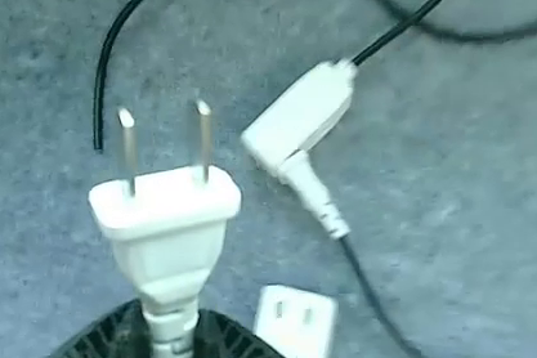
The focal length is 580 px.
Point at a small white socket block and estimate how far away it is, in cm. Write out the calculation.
Position in the image: (298, 331)
Opposite edges: (254, 326), (331, 341)
Apparent size = √((331 - 254)² + (341 - 326)²) = 78 px
Actual size ≈ 3.3 cm
Depth = focal length · actual size / apparent size = 580 · 3.3 / 78 = 24.5 cm
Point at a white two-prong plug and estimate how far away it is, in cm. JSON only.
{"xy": [165, 218], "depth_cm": 10.5}
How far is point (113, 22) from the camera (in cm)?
30.3
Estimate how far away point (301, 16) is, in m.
0.280
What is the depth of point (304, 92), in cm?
24.7
